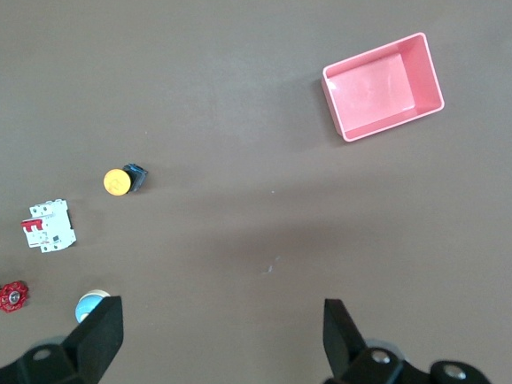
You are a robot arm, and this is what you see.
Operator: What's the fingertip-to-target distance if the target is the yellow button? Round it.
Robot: Roughly 0.38 metres.
